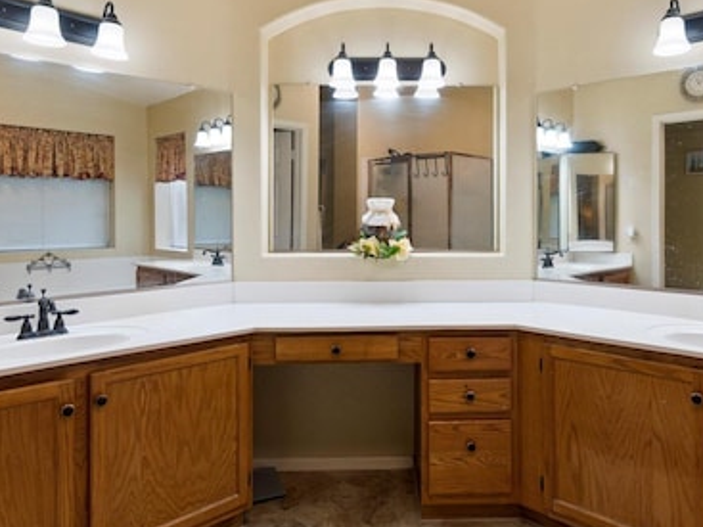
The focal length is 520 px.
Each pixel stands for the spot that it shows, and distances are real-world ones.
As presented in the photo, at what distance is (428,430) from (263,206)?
1322 millimetres

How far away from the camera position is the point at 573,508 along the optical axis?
193cm

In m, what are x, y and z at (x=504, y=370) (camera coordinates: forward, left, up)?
(2.07, -0.63, -0.43)

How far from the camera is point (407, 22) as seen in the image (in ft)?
8.65

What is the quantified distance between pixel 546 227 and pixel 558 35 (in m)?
0.96

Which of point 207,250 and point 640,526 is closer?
point 640,526

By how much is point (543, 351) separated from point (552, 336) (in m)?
0.08

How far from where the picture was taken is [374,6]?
8.62ft

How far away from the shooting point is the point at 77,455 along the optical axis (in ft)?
5.60

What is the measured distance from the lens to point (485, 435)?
2103 mm

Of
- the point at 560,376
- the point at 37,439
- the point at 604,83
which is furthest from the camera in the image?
the point at 604,83

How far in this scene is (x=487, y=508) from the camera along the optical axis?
2.19 metres

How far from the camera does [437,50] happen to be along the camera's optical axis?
264 centimetres

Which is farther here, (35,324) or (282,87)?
(282,87)

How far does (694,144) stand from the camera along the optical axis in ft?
6.93

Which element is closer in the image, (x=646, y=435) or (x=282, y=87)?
(x=646, y=435)

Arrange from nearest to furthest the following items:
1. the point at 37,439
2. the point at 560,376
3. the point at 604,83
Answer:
the point at 37,439, the point at 560,376, the point at 604,83

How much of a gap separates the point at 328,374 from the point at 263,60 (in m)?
1.61

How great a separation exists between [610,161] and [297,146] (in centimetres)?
153

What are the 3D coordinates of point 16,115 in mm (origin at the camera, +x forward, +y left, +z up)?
(2049, 1254, 561)

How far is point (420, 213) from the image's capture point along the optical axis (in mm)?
2659

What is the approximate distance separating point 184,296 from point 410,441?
1.35 meters

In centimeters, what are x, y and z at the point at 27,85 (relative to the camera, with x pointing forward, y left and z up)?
(206, 122, 68)
